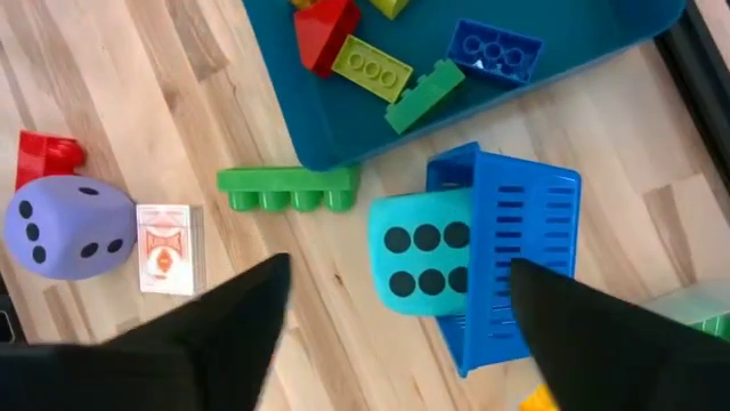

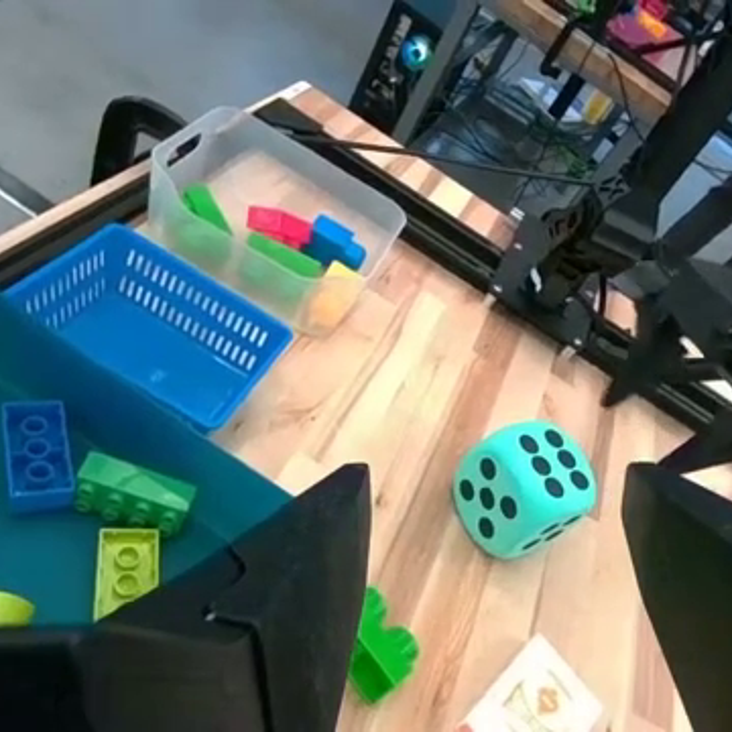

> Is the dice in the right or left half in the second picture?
Right.
